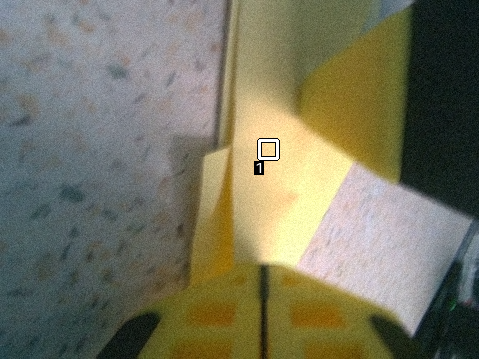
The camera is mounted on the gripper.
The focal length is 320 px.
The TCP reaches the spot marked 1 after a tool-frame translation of 0.0 inches to the right, 1.2 inches up and 1.0 inches forward.
